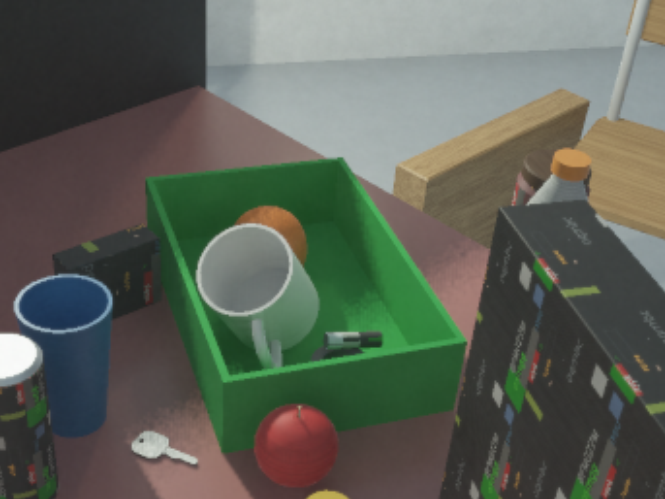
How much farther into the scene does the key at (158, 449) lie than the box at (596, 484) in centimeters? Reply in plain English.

How much farther the key at (158, 449) is than the box at (596, 484) from the camera: 27.5 centimetres.

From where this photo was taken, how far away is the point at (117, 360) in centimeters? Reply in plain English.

In this image, the depth of the point at (117, 360) is roughly 88.5 centimetres.

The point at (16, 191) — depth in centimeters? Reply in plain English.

From where the picture was taken, the point at (16, 191) is about 109.3 centimetres away.

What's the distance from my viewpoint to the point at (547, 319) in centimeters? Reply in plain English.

The z-distance from the camera to the point at (547, 319) is 55.9 centimetres.

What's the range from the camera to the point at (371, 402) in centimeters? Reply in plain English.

The z-distance from the camera to the point at (371, 402) is 82.7 centimetres.

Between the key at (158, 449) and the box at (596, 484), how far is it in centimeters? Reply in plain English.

distance from the box at (596, 484) to the key at (158, 449) is roughly 38.8 centimetres

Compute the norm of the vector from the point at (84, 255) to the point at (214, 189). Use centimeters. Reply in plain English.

The point at (84, 255) and the point at (214, 189) sit about 17.3 centimetres from each other.

